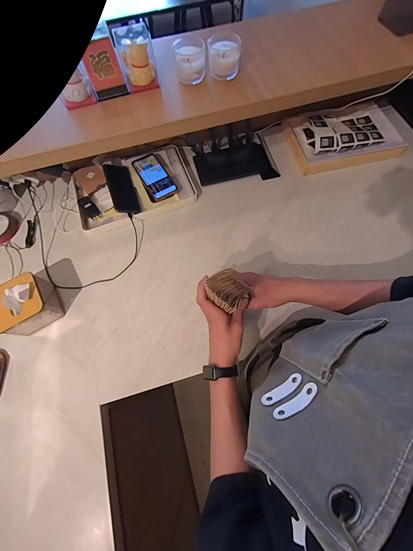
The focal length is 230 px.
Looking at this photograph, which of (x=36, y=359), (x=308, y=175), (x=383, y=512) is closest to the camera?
(x=383, y=512)

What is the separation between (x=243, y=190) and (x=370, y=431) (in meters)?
0.641

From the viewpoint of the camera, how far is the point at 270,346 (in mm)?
469

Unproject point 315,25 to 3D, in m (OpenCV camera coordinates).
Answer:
(0.302, -0.692, 0.626)

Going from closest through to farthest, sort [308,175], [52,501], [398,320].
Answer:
[398,320] < [52,501] < [308,175]

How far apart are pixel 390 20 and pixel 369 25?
5.88 inches

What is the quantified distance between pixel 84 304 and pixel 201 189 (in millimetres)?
472

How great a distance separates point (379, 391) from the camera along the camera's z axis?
202mm

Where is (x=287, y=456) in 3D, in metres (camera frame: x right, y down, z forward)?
(0.079, 0.175, 0.218)

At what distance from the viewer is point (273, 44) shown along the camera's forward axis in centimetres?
60.0

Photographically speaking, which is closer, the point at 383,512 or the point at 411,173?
the point at 383,512

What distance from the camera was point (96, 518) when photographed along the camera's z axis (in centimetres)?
43.7

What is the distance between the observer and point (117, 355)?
53.9cm

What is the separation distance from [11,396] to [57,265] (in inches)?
12.86

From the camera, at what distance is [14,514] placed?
437 mm

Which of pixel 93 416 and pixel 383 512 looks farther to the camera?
pixel 93 416

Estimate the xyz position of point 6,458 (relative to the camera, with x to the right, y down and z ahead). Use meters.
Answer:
(-0.418, 0.383, 0.473)

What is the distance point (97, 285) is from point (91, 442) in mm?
357

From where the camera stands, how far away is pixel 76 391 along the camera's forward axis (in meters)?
0.517

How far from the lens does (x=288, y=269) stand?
0.611 metres

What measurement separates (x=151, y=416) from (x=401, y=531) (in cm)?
117.9

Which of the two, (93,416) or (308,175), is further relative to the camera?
(308,175)

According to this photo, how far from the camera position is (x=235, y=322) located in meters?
0.425
